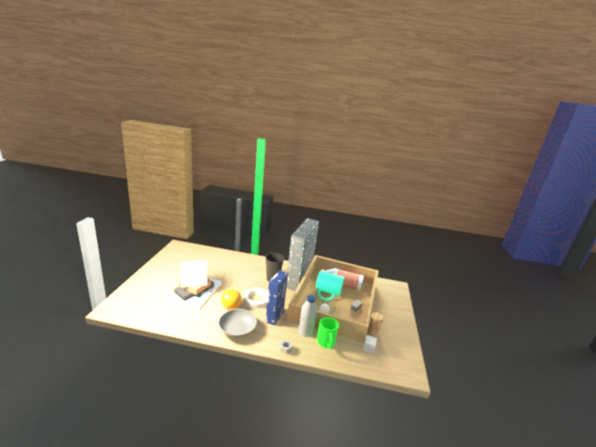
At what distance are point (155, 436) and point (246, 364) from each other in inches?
22.34

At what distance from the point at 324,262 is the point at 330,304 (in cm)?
25.0

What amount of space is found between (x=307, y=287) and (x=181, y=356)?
984mm

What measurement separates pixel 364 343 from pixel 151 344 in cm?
141.8

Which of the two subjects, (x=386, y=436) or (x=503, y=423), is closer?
(x=386, y=436)

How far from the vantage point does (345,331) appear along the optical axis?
1.25m

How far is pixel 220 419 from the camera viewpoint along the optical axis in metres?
1.66

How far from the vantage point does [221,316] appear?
1241 millimetres

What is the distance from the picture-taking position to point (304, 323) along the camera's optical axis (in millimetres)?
1218

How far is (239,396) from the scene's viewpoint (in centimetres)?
178.4

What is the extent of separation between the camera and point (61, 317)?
2154mm

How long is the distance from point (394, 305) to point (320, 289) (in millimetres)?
325

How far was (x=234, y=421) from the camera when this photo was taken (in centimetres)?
165.8

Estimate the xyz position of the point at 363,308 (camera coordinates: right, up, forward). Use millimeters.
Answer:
(272, -353, 1419)

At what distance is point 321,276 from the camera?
1.45 meters

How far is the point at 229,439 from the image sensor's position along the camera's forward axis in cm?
157.9

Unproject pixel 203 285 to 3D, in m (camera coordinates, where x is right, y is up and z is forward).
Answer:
(-0.374, -0.245, 1.352)

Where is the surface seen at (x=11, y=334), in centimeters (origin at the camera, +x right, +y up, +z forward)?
(-166.3, -64.6, 198.7)

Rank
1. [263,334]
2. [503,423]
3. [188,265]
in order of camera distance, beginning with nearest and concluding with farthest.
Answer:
[263,334] < [188,265] < [503,423]

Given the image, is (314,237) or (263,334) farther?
(314,237)

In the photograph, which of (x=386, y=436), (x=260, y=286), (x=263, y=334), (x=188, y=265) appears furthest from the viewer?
(x=386, y=436)

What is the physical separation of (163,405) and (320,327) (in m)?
1.05
